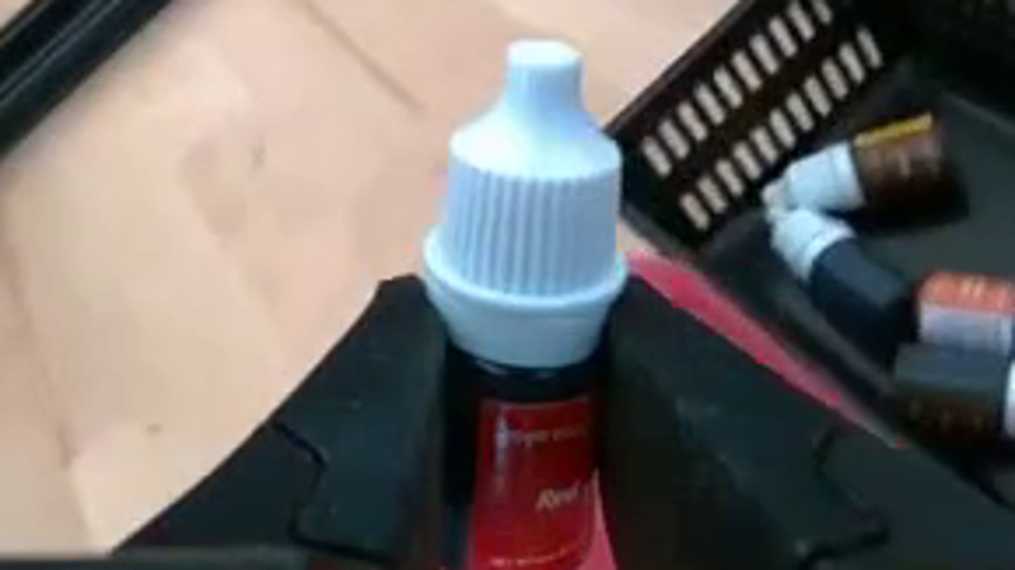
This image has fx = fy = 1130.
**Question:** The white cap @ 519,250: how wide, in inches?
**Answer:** 0.6 inches

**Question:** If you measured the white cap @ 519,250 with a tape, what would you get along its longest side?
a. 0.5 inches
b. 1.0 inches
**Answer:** b. 1.0 inches

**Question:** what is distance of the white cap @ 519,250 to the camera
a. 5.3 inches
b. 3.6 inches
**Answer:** b. 3.6 inches

